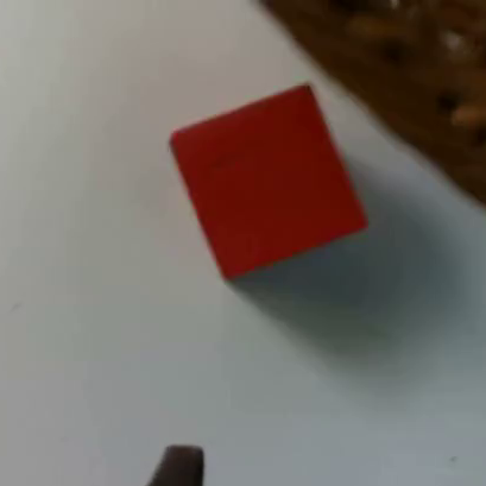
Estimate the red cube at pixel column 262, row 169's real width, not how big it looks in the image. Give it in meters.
Somewhere near 0.047 m.
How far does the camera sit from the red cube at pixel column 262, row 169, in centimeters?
That's 22.1 cm.
